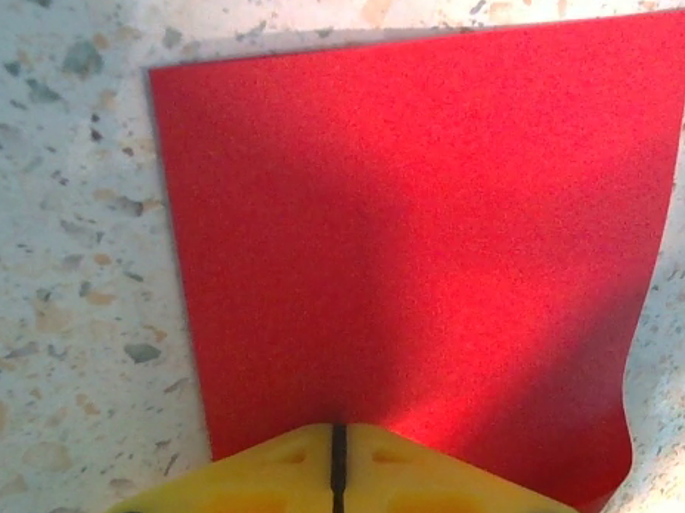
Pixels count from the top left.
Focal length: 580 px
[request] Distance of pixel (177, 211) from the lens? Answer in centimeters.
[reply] roughly 6.6 centimeters
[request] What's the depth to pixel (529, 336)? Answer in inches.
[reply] roughly 4.3 inches
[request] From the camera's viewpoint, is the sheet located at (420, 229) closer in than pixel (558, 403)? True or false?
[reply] true
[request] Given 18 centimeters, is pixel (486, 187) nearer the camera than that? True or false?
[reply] true
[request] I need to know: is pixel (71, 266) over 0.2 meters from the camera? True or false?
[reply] false
